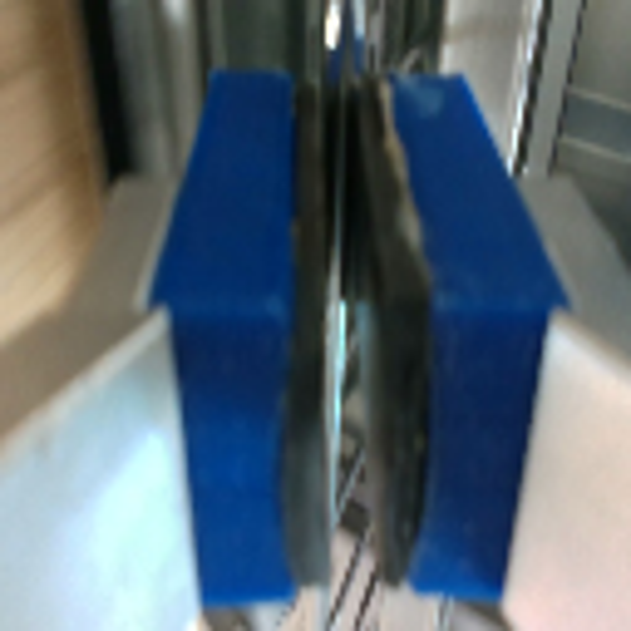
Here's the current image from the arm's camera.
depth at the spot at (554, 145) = 0.357 m
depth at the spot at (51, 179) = 0.167 m
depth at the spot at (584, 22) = 0.335 m
